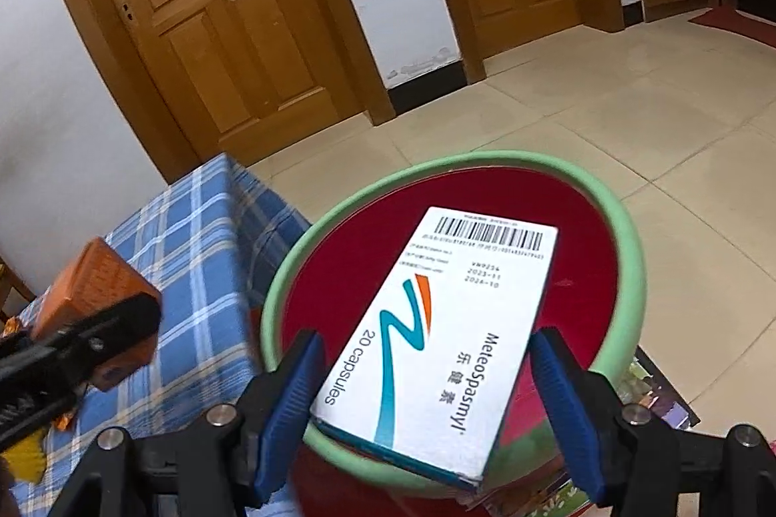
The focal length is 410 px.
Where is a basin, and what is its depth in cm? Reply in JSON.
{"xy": [452, 167], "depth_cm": 32.4}
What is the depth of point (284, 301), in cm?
28.0
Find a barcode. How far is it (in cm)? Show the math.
Pixel: (488, 233)
Edge pixels: (438, 224), (542, 241)
Span in pixels = √((542 - 438)² + (241 - 224)²) = 105 px
True span ≈ 3.5 cm
Distance = focal length · true span / span in pixels = 410 · 3.5 / 105 = 13.7 cm
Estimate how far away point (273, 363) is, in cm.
23.6
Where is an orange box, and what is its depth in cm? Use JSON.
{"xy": [92, 295], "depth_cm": 12.2}
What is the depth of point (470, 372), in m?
0.101
